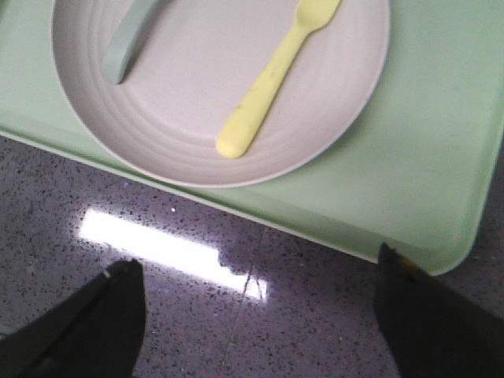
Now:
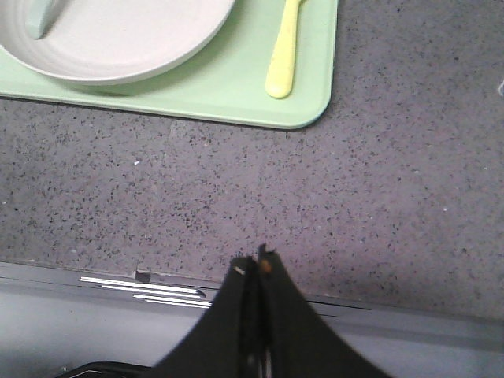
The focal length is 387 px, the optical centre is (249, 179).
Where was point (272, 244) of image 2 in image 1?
out of view
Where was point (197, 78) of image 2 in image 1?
[302, 176]
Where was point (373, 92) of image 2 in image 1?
out of view
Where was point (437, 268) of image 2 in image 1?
out of view
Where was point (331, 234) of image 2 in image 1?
out of view
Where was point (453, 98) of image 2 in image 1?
out of view
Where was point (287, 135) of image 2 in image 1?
hidden
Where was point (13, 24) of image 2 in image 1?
[88, 64]
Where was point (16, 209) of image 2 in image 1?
hidden
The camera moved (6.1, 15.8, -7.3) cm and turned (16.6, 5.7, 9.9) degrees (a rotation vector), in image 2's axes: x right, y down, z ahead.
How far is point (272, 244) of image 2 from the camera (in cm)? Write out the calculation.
In image 1: out of view, so can't triangulate
Depth ≈ 28.0 cm
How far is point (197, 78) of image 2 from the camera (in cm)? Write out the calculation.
In image 1: (302, 176)
Lens distortion: small
Without the rotation = (302, 176) rotated by (-16.6, -5.7, -9.9) degrees = (273, 284)
Disparity in y = 284 - 78 = 206 px
Pixels from centre = 284 - 179 = 105 px
Depth = (focal length · move down - pixels from centre · move ahead) / disparity = (387 · 15.8 - 105 · (-7.3)) / 206 = (6114.6 - (-766.5)) / 206 = 6881.1 / 206 = 33.4 cm
